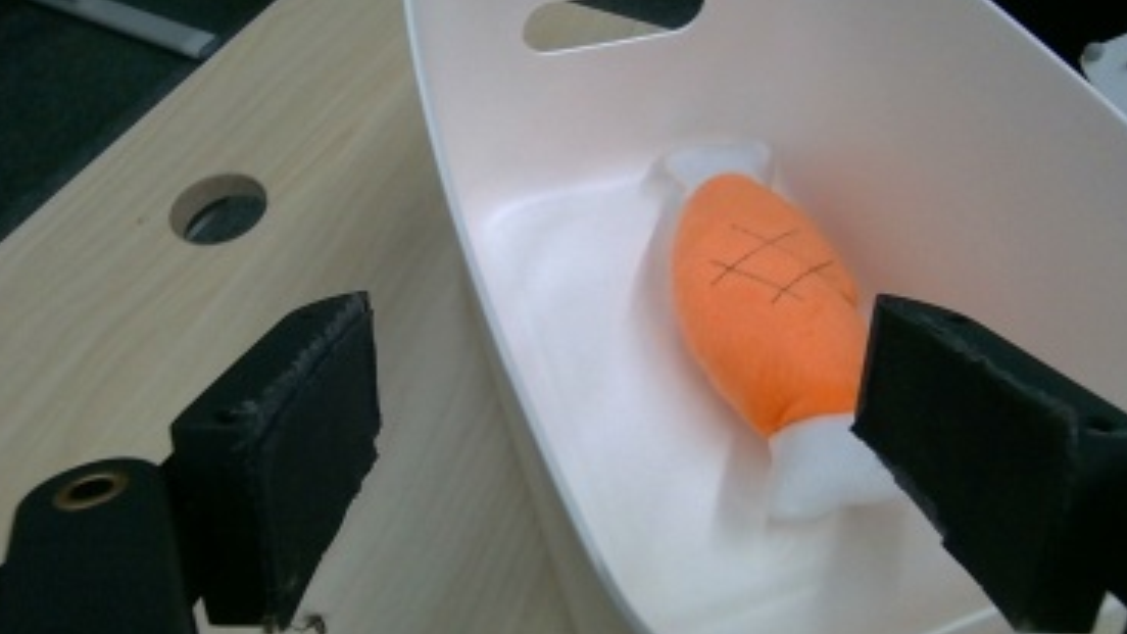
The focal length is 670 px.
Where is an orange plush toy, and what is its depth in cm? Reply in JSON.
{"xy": [764, 292], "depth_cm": 25.8}
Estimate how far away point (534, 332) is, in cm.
30.7
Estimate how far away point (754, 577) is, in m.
0.253
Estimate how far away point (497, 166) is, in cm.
32.5
